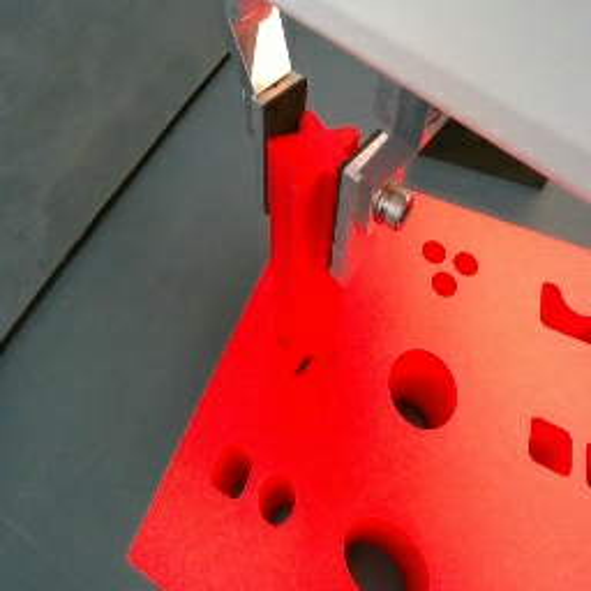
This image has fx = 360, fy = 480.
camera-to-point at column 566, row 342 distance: 19.8 centimeters
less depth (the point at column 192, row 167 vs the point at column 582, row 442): the point at column 582, row 442
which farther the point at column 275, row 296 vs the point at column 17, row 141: the point at column 17, row 141
